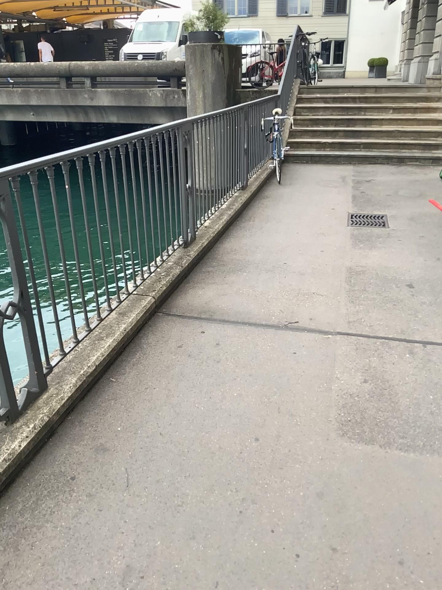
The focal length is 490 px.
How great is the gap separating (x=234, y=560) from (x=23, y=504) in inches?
32.3

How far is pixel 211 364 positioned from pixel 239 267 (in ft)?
4.83

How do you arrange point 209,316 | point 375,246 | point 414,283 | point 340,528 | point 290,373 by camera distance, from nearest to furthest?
point 340,528
point 290,373
point 209,316
point 414,283
point 375,246

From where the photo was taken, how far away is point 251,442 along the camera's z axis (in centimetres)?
213

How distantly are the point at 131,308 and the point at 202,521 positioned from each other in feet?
4.91

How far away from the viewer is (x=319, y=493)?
73.8 inches

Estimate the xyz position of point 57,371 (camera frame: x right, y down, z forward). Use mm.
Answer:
(-799, 405, 2404)

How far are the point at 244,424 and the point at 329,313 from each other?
1.28 m

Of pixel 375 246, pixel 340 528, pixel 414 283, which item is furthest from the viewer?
pixel 375 246

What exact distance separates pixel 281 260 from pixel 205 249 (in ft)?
2.49

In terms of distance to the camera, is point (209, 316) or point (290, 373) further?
point (209, 316)

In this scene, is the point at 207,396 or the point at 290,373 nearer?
the point at 207,396

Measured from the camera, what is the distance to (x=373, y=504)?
182 centimetres

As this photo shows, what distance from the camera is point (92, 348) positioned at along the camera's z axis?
102 inches

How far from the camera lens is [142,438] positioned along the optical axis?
2.16 m

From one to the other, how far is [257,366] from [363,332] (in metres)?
0.78

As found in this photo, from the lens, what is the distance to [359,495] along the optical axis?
1864 mm

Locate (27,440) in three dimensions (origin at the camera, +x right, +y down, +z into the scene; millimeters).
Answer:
(-792, 623, 2012)

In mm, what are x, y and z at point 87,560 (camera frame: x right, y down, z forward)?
(-437, 895, 1614)

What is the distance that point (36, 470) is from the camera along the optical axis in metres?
1.98

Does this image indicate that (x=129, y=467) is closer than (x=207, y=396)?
Yes

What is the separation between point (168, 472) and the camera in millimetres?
1973

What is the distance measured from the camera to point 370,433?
85.9 inches
